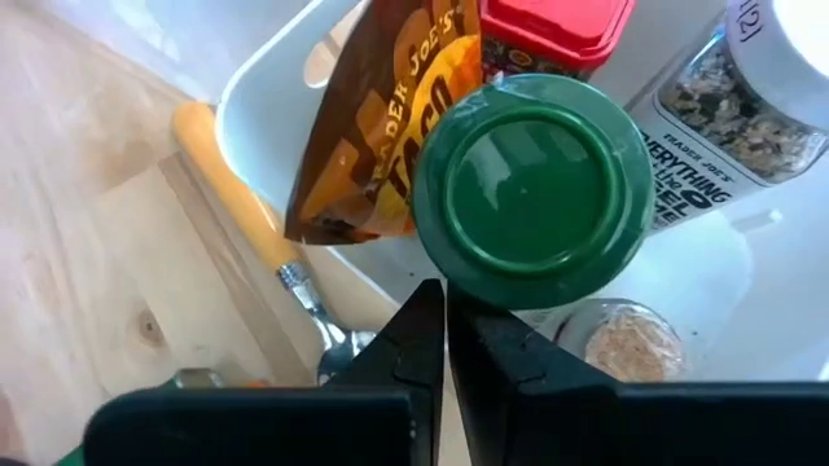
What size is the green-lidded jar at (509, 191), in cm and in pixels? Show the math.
Physical span ≈ 4.6 cm
Edges: (413, 191), (653, 191)
Apparent span = 653 - 413 = 240 px
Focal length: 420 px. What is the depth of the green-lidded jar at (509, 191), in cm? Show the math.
Distance = focal length * physical span / apparent span = 420 * 4.6 / 240 = 8.0 cm
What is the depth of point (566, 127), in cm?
7.9
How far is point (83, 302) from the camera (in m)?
0.182
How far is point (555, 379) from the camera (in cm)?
6.1
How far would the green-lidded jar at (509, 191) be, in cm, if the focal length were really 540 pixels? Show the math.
Distance = focal length * physical span / apparent span = 540 * 4.6 / 240 = 10.3 cm
